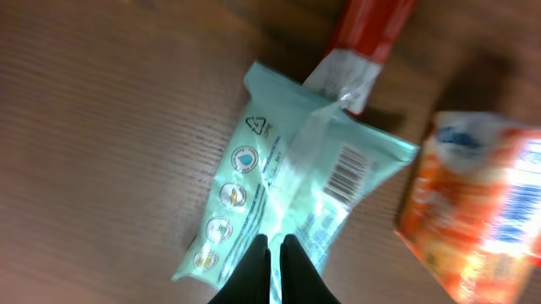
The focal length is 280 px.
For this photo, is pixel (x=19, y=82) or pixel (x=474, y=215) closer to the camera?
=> Pixel (x=474, y=215) sits closer.
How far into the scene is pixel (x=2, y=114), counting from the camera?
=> I'd estimate 149 mm.
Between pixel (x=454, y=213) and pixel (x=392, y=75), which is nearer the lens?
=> Pixel (x=454, y=213) is the nearer one.
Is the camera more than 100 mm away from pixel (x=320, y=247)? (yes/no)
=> Yes
